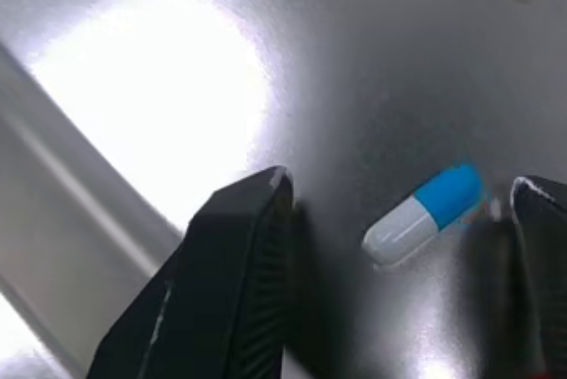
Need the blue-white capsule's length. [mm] It measures roughly 22 mm.
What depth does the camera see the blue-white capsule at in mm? It's roughly 107 mm from the lens.
